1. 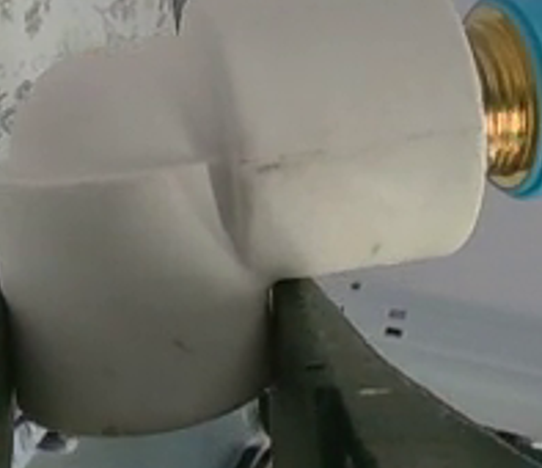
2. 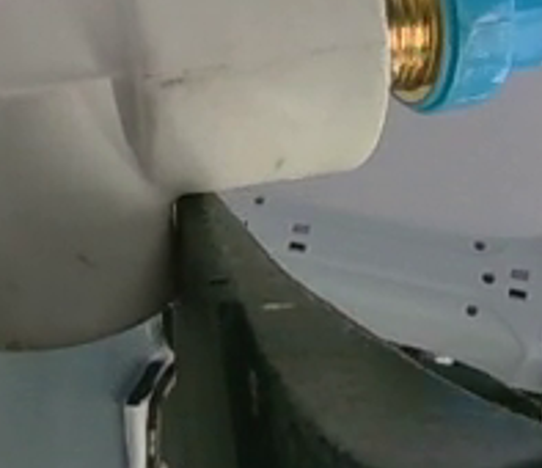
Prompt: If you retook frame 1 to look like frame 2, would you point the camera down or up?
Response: Down.

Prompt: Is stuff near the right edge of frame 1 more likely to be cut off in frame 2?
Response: No.

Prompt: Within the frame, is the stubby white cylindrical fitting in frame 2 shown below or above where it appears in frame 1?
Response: Above.

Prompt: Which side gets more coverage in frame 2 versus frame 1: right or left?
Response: Right.

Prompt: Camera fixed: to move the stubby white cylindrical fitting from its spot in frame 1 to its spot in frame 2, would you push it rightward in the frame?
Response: No.

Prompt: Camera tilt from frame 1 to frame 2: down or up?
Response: Down.

